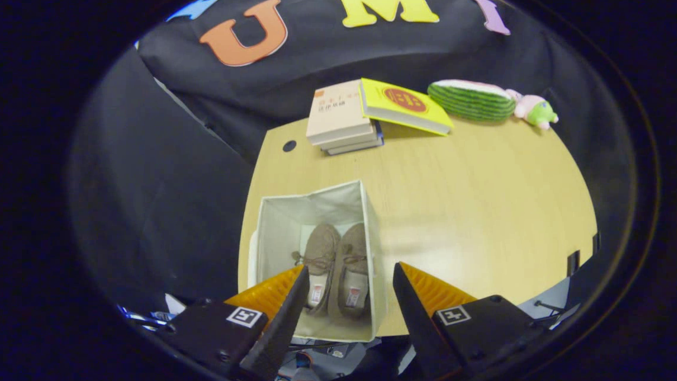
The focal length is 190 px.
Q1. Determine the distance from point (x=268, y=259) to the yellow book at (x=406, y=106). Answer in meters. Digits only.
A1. 0.511

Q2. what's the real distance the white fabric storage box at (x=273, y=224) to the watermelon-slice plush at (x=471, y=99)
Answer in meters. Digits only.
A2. 0.622

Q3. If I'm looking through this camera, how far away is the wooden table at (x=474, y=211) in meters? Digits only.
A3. 0.341

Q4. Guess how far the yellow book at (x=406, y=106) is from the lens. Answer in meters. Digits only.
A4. 0.430

